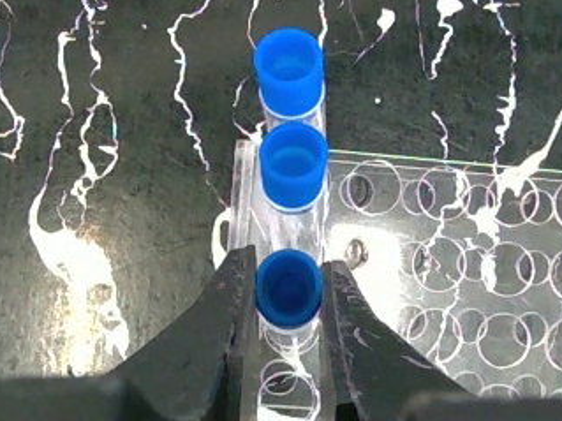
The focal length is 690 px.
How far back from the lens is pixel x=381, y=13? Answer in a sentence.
Pixel x=381, y=13 has a depth from the camera of 21.5 centimeters.

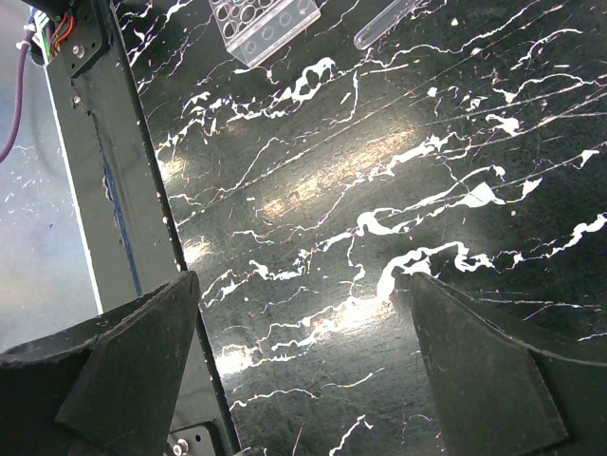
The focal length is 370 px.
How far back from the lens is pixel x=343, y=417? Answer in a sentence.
Pixel x=343, y=417 has a depth from the camera of 27.6 centimeters.

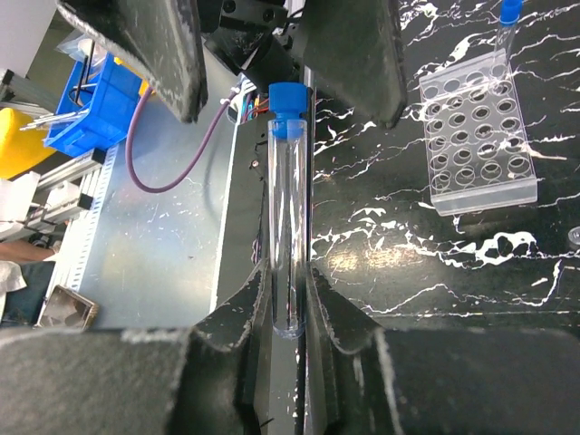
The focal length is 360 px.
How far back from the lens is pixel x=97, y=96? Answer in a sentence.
Pixel x=97, y=96 has a depth from the camera of 67.0 centimeters.

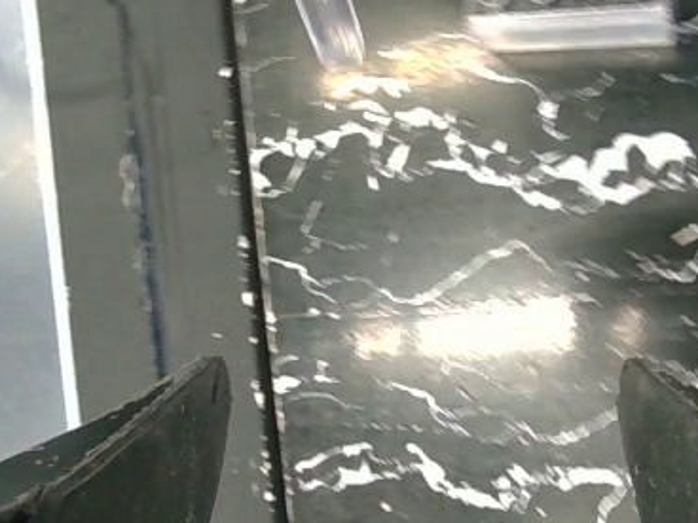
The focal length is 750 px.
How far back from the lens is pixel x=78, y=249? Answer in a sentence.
Pixel x=78, y=249 has a depth from the camera of 42.4 centimeters.

